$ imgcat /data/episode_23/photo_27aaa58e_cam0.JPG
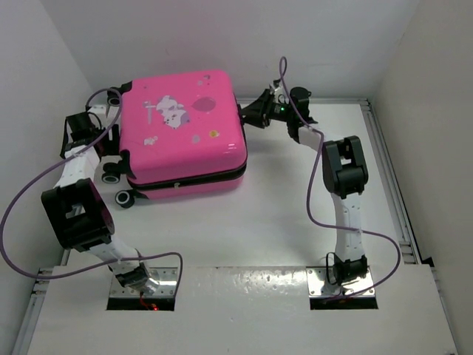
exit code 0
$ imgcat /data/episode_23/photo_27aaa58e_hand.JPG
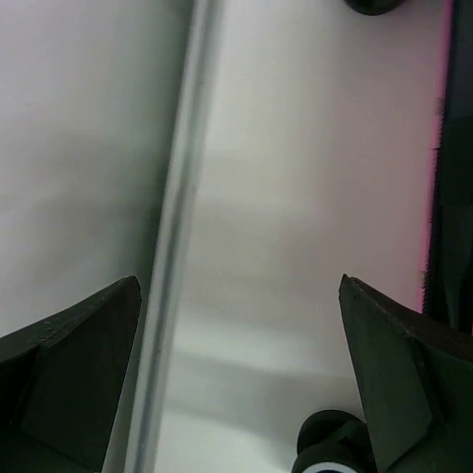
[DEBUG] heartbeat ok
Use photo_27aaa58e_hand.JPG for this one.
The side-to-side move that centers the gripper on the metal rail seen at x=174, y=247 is 56 mm to the left.
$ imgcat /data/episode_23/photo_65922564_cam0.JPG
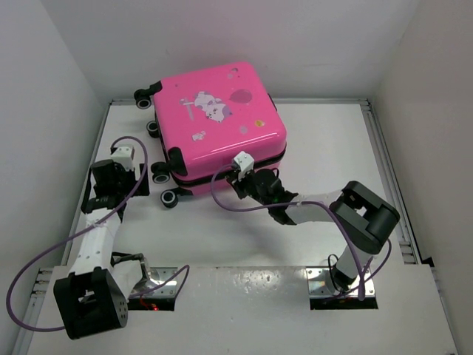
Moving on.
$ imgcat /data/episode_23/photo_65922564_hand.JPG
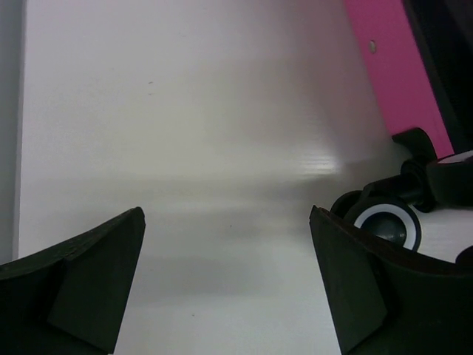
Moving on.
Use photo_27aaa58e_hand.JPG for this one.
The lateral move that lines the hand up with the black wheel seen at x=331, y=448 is 55 mm to the right.
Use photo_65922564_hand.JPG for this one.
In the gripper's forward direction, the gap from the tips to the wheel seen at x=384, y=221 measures 26 mm.
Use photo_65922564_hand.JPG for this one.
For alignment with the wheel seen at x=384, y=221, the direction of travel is right.
